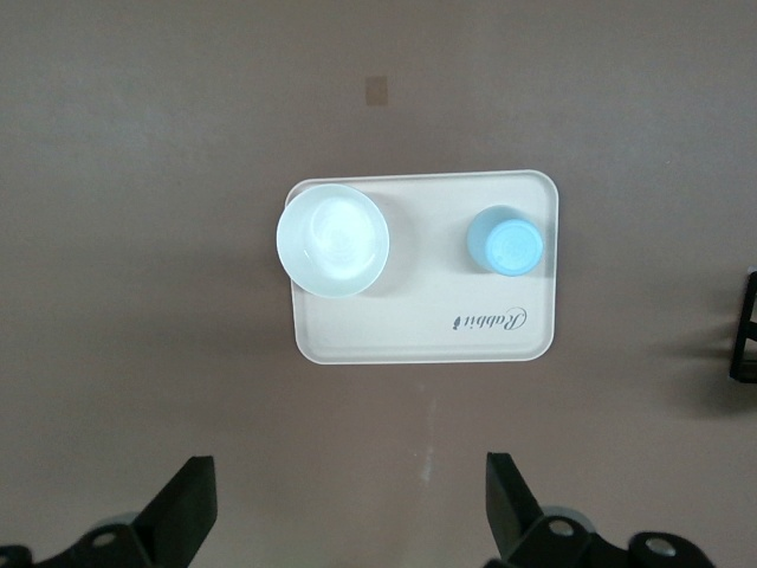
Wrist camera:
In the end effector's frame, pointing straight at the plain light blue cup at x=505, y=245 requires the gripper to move up.
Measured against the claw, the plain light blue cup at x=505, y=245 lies right.
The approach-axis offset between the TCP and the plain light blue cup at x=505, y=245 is 271 millimeters.
